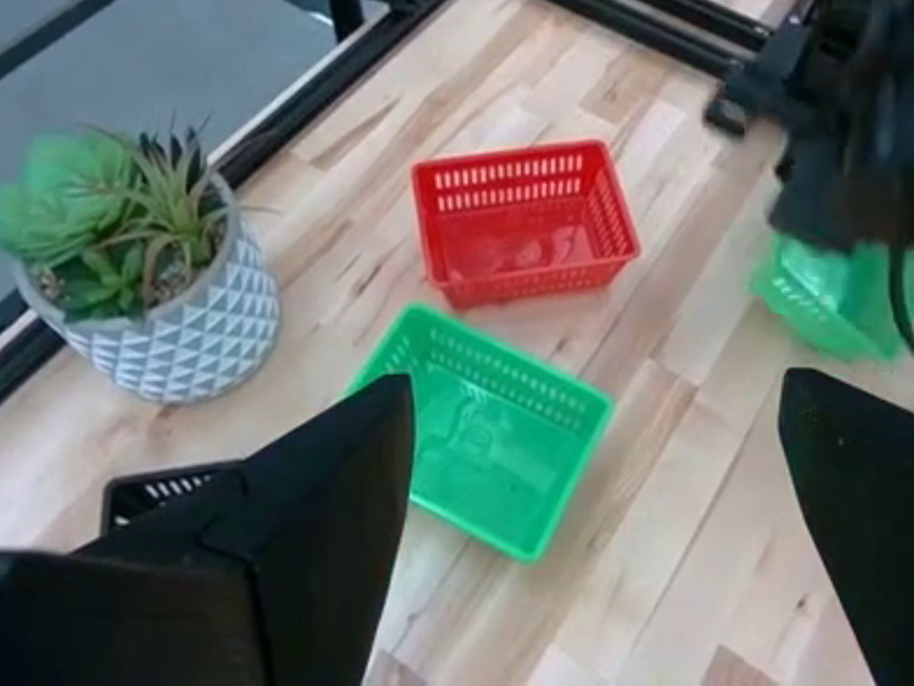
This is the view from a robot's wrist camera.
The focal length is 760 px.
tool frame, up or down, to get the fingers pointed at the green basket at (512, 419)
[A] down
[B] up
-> A
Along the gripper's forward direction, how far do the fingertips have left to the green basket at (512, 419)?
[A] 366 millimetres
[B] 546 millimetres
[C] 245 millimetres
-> A
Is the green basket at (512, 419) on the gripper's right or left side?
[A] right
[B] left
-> B
